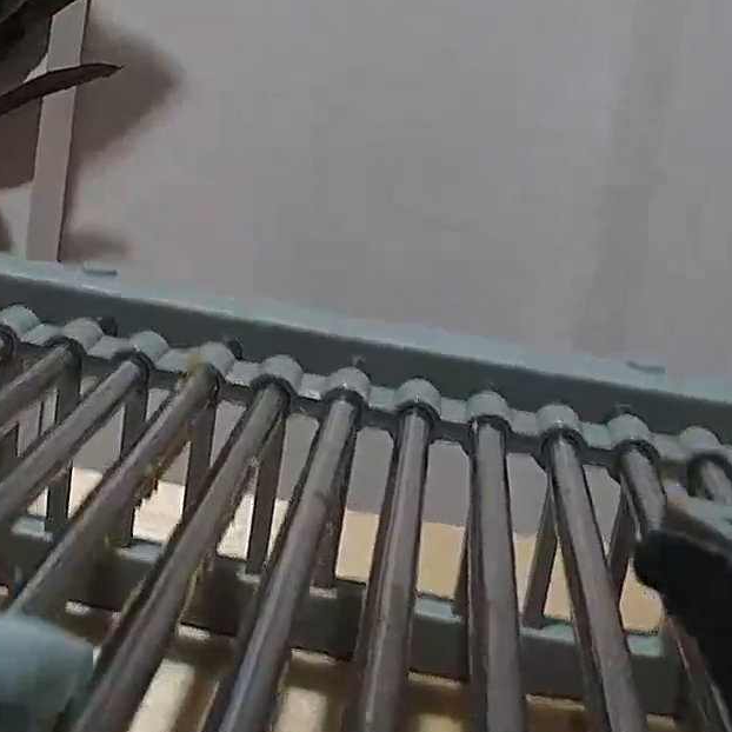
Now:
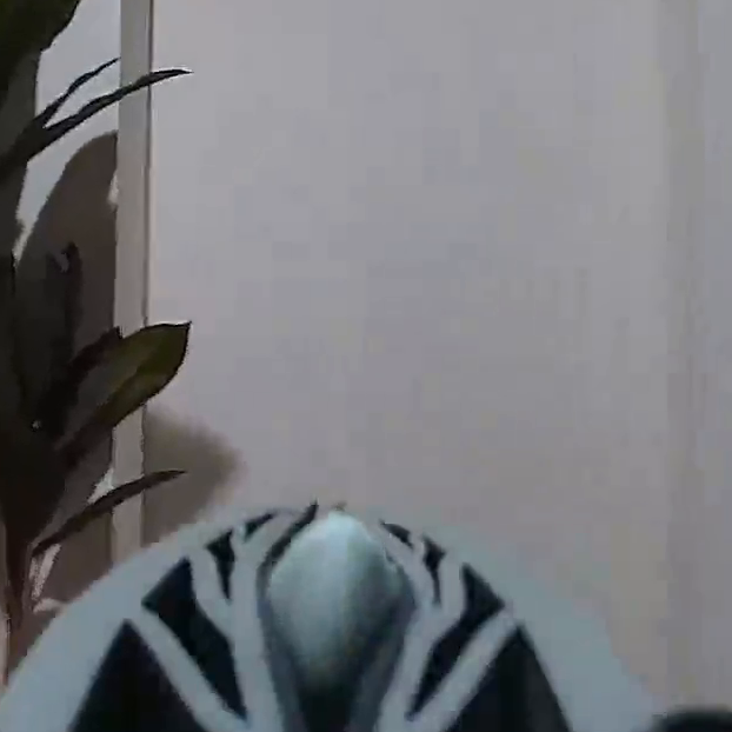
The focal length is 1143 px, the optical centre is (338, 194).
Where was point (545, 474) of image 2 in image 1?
[486, 140]
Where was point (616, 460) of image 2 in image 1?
[559, 137]
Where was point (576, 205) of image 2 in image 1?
out of view
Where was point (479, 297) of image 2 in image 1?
out of view
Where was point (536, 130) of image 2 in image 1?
out of view
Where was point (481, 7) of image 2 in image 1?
out of view
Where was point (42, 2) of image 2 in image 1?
out of view
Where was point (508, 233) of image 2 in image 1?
out of view
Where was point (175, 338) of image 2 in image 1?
out of view
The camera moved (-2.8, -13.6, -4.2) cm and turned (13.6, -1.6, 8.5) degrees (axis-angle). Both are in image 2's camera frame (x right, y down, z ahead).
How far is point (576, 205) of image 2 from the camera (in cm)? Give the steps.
Match in image 1: out of view, so can't triangulate
Estimated depth ≈ 171.5 cm
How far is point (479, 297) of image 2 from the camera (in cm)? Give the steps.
Match in image 1: out of view, so can't triangulate
Estimated depth ≈ 170.9 cm
